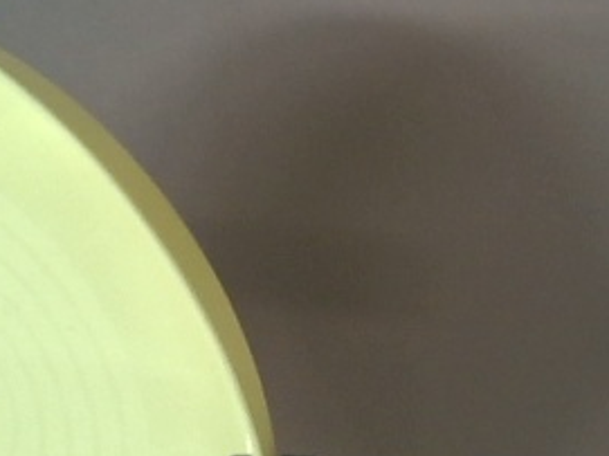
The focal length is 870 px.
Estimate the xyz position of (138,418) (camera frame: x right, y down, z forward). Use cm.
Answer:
(-3.3, 3.8, 17.7)

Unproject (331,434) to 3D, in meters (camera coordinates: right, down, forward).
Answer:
(0.011, 0.079, 0.338)

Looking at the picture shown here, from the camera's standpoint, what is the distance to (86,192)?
15.8 centimetres

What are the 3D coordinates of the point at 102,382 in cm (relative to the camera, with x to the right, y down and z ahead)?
(-4.1, 3.1, 17.7)

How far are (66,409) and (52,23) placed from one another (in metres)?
0.183

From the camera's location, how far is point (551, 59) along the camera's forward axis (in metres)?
0.262

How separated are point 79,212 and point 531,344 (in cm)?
18.5

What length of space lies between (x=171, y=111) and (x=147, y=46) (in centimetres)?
2.5

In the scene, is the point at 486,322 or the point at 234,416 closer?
the point at 234,416

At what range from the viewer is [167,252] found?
13.9 centimetres

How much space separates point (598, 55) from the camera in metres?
0.257

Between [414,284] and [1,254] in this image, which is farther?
[414,284]

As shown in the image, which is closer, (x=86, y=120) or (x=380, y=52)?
(x=86, y=120)

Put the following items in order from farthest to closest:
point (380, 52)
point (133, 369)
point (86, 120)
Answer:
point (380, 52) → point (133, 369) → point (86, 120)

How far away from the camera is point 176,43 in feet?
1.003

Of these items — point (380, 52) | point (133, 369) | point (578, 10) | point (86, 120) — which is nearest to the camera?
point (86, 120)

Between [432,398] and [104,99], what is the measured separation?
163mm

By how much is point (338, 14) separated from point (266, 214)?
77 mm

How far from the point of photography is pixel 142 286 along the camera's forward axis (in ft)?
0.531

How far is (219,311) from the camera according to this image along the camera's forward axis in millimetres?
146

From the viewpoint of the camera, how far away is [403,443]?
328mm

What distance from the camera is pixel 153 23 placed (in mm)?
306
